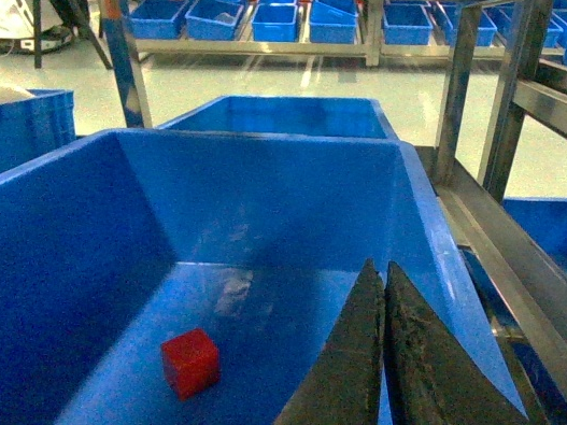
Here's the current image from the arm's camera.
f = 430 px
How wide does the magnetic block measure? Tell me briefly.
Roughly 49 mm.
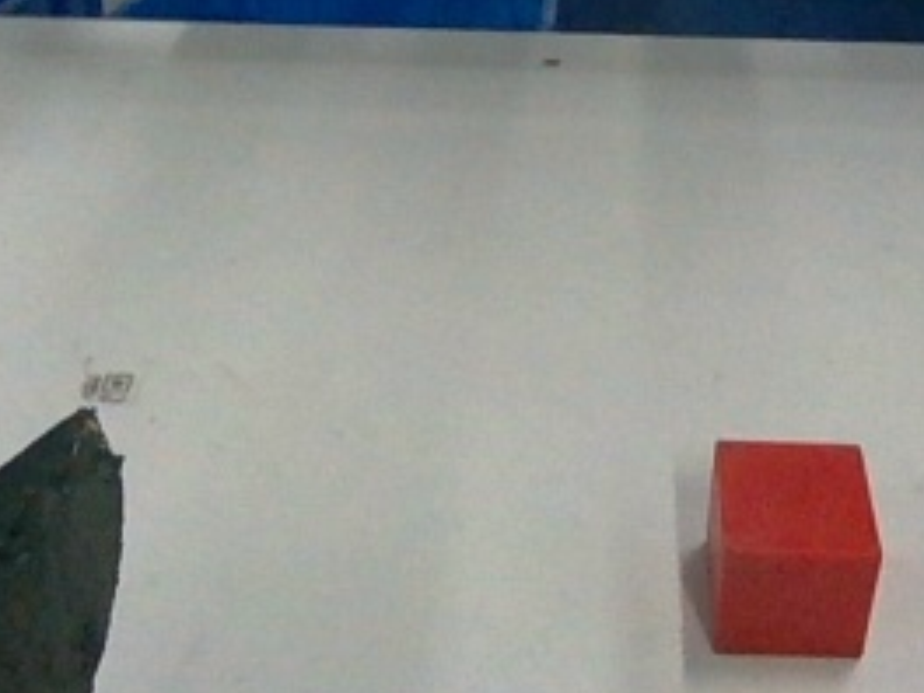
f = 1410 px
How wide does the block measure? Tell me briefly.
Roughly 38 mm.
